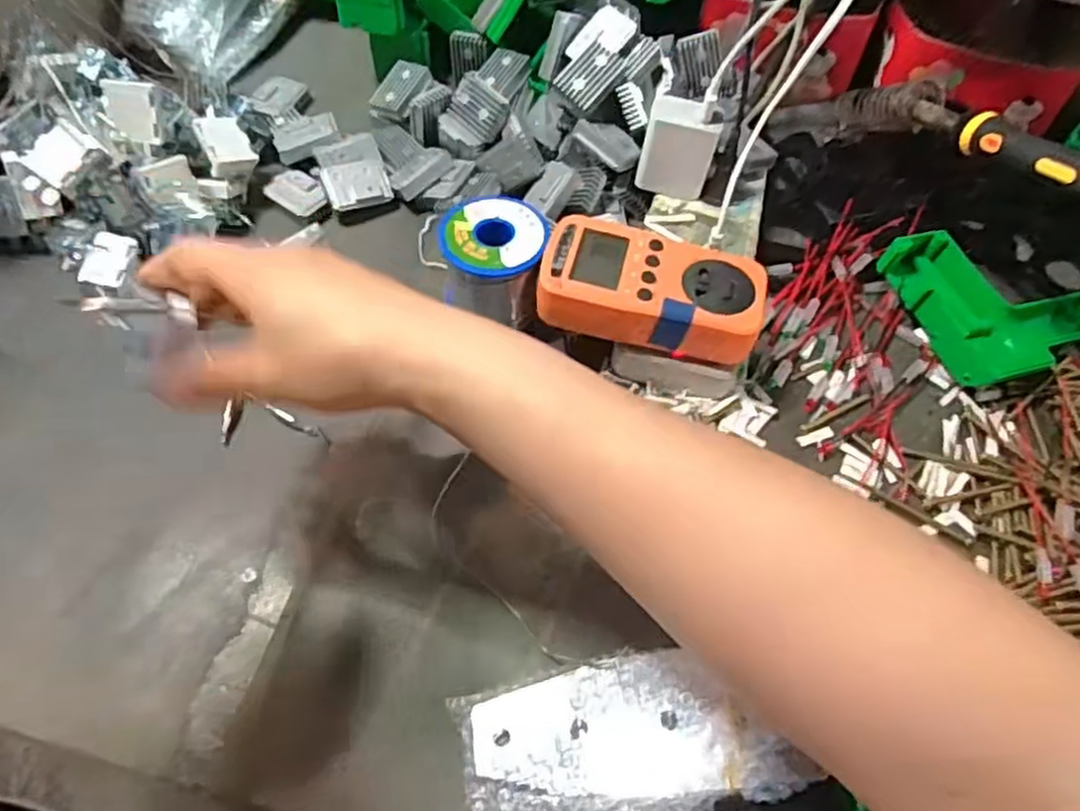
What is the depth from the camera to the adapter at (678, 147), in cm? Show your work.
Opposite edges: (692, 99), (668, 197)
Physical span parallel to the image plane: about 6.8 cm
Span in pixels = sqrt((692 - 668)^2 + (197 - 99)^2) = 101 px
Focal length: about 710 px
Distance from the camera = focal length * physical span / span in pixels = 710 * 6.8 / 101 = 47.8 cm
